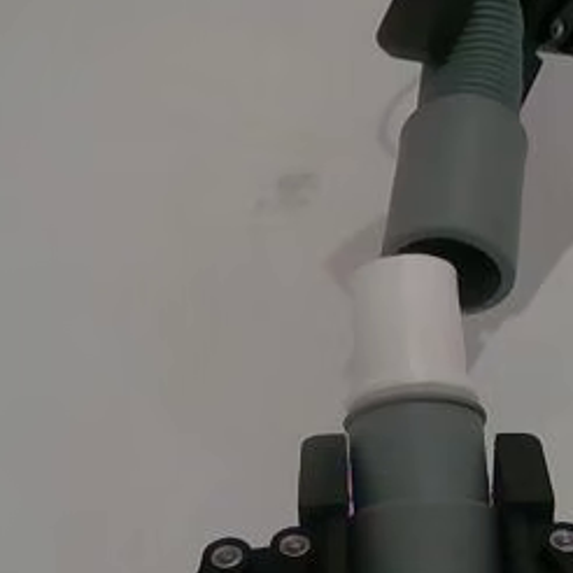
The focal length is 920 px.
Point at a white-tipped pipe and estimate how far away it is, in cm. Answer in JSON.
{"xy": [408, 324], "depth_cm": 17.5}
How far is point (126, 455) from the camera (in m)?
0.33
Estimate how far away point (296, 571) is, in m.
0.15
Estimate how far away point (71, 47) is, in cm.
43.7
